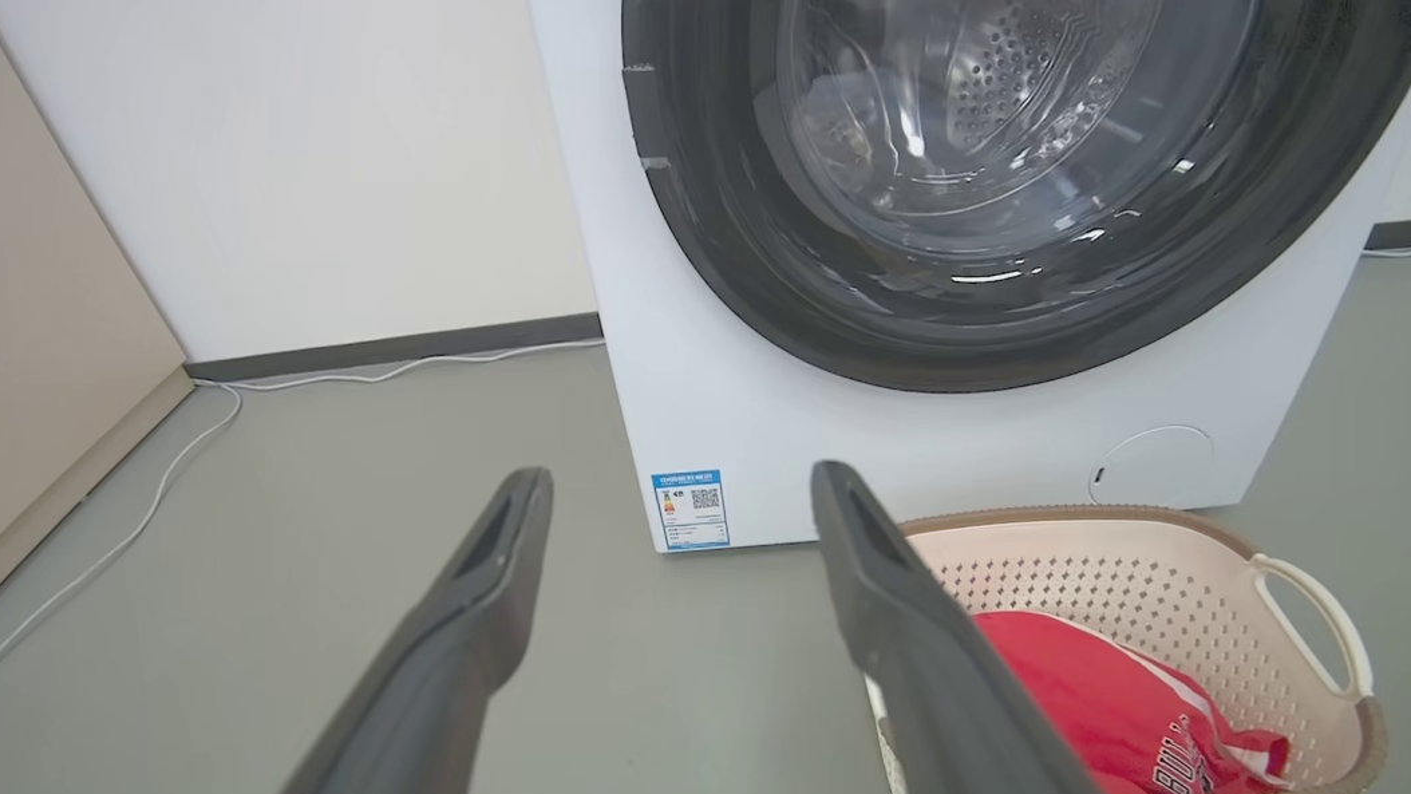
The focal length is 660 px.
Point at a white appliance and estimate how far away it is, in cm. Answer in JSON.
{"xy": [981, 157], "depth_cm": 48.1}
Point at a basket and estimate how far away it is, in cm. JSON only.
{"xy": [1142, 572], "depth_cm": 54.3}
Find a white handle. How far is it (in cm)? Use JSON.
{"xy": [1267, 565], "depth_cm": 45.4}
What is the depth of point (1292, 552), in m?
0.646
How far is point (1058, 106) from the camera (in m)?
0.462
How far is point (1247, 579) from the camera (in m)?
0.473
